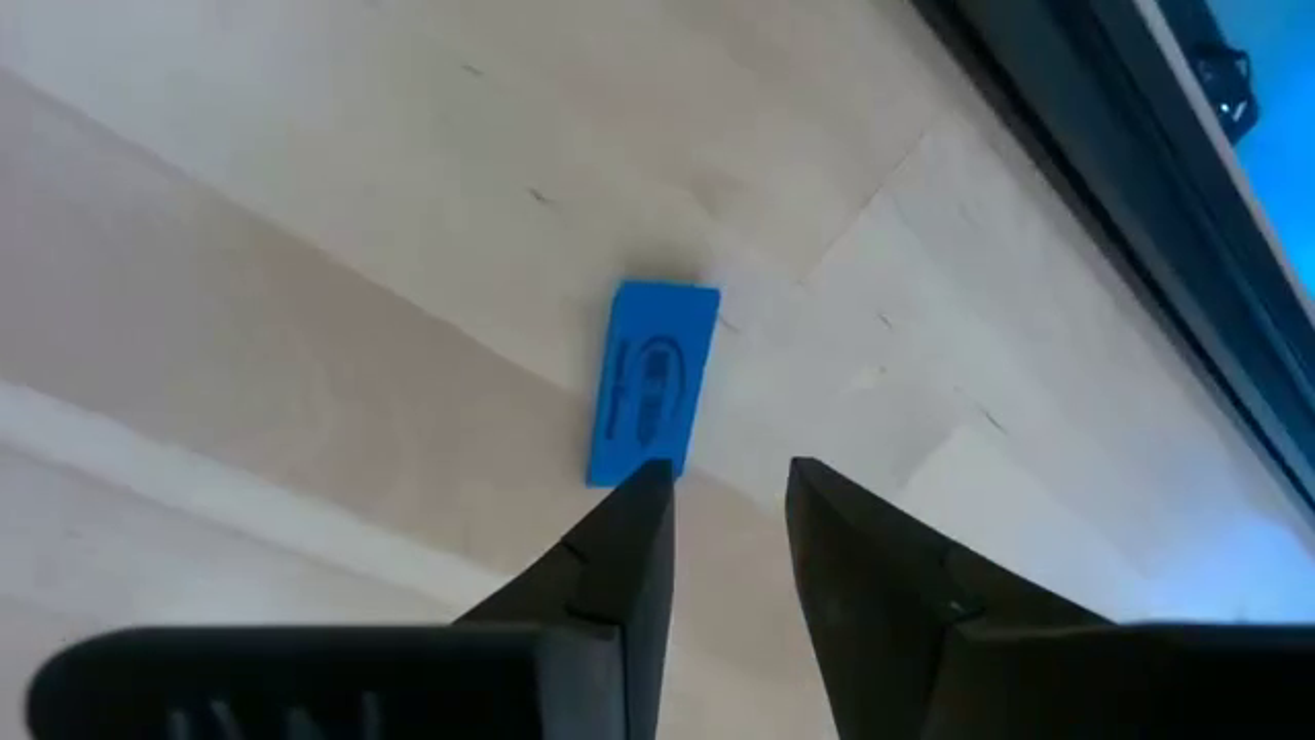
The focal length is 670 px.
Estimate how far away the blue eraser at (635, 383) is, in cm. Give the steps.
Actual size ≈ 2.0 cm
Opposite edges: (600, 378), (697, 394)
Size in pixels = √((697 - 600)² + (394 - 378)²) = 98 px
Depth = focal length × actual size / size in pixels = 670 × 2.0 / 98 = 13.7 cm
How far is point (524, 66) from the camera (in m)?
0.11
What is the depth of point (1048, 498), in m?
0.20
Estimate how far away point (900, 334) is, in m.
0.15
